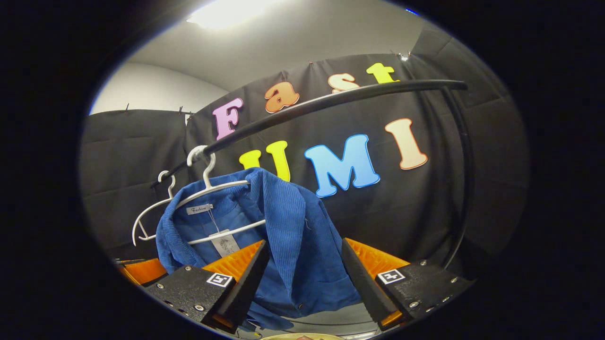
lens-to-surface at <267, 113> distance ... 34 inches
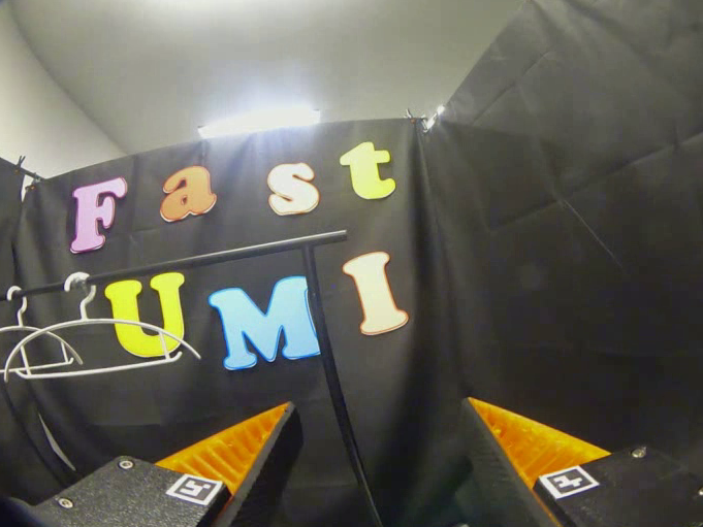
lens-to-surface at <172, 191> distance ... 44 inches
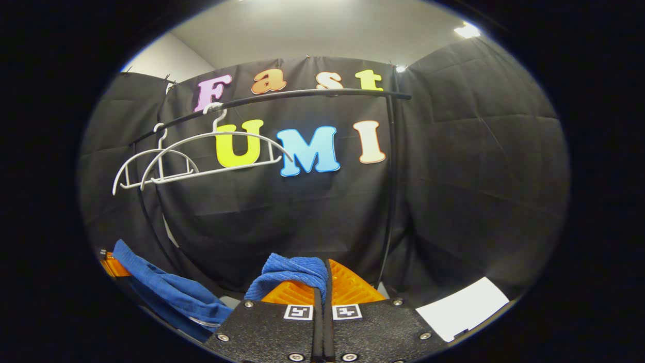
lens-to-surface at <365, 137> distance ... 39 inches
